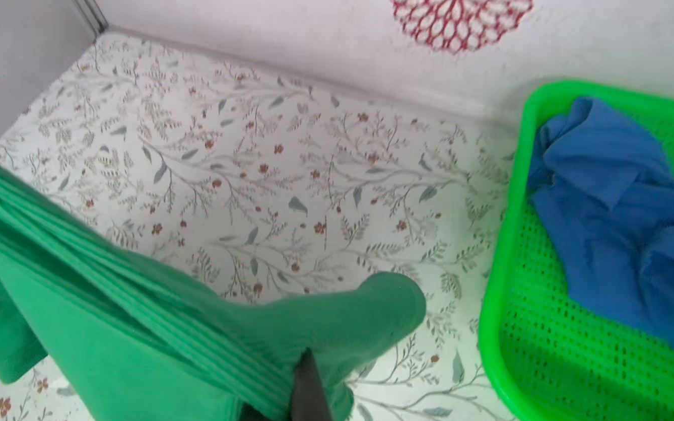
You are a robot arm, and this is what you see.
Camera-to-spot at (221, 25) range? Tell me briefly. The spot at (221, 25) sits about 585mm away.
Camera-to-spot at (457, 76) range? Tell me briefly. The spot at (457, 76) sits about 530mm away.
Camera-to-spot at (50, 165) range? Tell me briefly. The spot at (50, 165) sits about 500mm away.
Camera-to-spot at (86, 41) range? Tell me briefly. The spot at (86, 41) sits about 679mm away.
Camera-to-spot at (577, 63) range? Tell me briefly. The spot at (577, 63) sits about 462mm away.
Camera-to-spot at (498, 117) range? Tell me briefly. The spot at (498, 117) sits about 558mm away.
